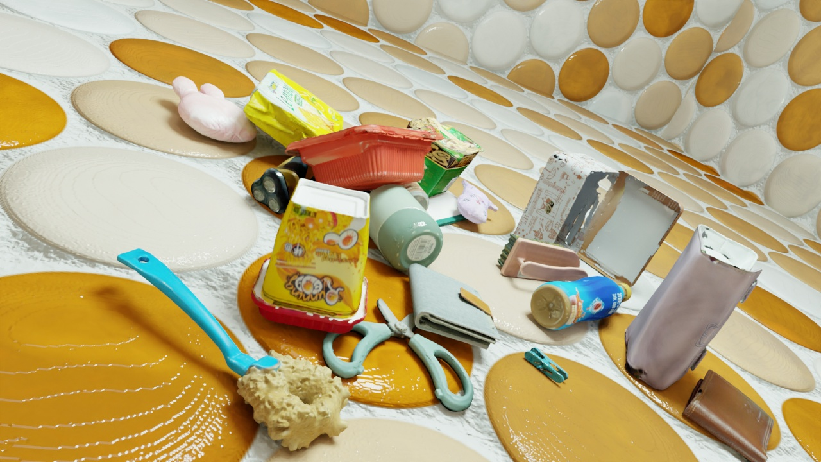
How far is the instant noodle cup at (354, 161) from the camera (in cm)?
82.7
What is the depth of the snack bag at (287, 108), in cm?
98.0
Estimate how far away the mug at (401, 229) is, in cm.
80.2
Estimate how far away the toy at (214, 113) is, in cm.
93.4
